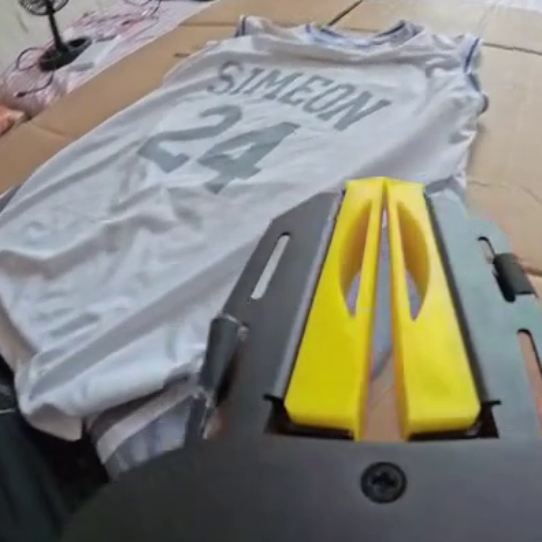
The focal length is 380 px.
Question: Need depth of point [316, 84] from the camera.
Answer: 0.490 m

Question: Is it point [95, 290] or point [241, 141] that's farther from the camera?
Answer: Point [241, 141]

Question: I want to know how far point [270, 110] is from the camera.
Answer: 0.481 m

